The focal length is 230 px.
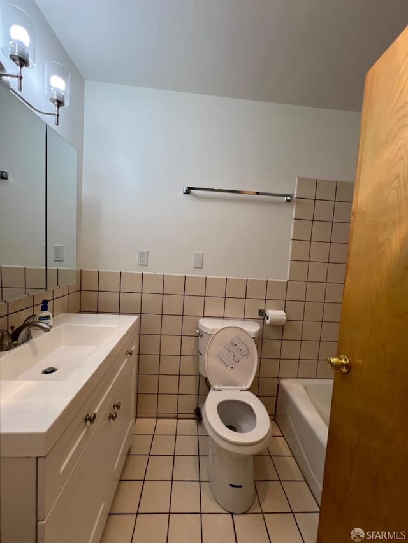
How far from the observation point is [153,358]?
172 cm

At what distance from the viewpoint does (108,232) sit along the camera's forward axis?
161cm

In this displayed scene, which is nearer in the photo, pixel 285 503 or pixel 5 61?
pixel 5 61

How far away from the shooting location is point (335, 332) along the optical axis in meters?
1.79

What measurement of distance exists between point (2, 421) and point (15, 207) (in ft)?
2.79

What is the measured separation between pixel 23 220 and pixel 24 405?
2.65 ft

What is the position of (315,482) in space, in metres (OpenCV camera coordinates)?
(0.63, 1.19, 1.29)

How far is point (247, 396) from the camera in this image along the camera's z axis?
141cm

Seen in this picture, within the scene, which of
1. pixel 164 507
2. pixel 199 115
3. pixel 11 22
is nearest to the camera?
pixel 11 22

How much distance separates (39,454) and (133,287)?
1.17m

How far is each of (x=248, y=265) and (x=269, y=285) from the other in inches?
8.6

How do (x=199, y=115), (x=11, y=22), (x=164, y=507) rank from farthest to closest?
(x=199, y=115) → (x=164, y=507) → (x=11, y=22)

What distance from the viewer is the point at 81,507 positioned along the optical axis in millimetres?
755

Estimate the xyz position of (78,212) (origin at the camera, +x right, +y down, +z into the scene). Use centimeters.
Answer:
(-85, -40, 154)

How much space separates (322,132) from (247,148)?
1.86 feet

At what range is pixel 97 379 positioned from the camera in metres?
0.83

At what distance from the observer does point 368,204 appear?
738 mm

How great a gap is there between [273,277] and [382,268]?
1068 millimetres

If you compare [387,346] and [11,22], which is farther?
[11,22]

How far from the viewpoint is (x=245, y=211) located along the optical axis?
1.67 meters

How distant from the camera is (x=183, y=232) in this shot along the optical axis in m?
1.65

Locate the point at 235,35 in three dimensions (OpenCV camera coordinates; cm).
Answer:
(16, -119, 115)
